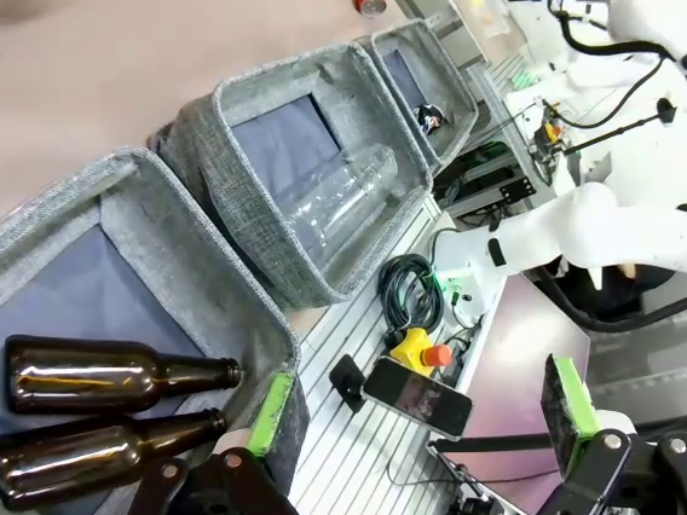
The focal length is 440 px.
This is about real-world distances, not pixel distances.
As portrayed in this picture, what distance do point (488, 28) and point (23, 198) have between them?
1.880 m

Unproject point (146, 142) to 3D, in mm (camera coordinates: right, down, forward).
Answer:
(-191, -112, 388)

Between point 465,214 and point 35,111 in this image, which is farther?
point 465,214

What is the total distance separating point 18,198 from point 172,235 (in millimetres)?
140

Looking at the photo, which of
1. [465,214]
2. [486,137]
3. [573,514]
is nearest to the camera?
[573,514]

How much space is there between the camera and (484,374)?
2.830ft

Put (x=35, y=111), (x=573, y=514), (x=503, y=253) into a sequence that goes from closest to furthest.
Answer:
(x=573, y=514)
(x=35, y=111)
(x=503, y=253)

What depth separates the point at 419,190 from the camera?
568 millimetres

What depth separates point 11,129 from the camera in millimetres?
289

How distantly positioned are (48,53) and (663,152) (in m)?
2.919

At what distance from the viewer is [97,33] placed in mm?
366

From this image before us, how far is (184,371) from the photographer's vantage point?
0.312m

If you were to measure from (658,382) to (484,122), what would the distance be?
202.0 centimetres

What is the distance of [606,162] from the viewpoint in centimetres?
223.1

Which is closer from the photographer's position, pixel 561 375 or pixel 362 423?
pixel 561 375

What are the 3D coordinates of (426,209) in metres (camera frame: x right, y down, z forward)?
(0.187, -0.108, 0.977)

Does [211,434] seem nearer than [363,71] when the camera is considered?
Yes

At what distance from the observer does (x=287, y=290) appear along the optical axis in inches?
15.41

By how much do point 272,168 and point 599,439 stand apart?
1.445 feet

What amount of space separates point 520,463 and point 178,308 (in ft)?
2.448

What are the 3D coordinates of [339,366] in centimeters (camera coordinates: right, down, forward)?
(-0.7, 17.3, 67.9)

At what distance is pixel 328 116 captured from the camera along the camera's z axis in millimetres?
566

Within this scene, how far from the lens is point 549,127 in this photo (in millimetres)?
1930
